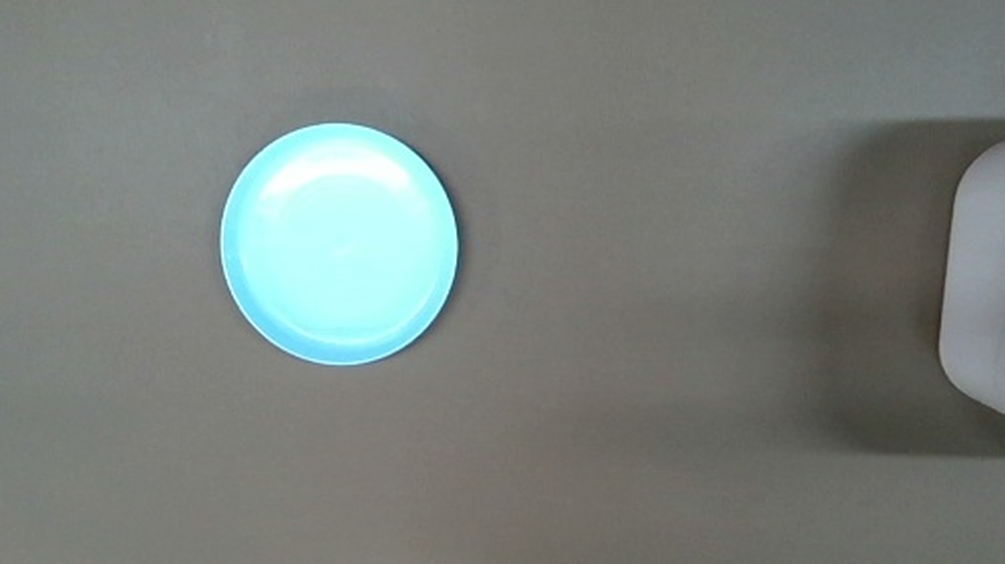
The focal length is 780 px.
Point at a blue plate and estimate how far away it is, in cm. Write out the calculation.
Location: (339, 244)
Edges: (339, 124), (339, 365)
Apparent span = 365 - 124 = 241 px
Actual span ~ 18.6 cm
Depth = focal length * actual span / apparent span = 780 * 18.6 / 241 = 60.2 cm
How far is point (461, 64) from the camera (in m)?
0.585
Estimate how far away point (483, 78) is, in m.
0.586
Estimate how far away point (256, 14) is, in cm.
58.9
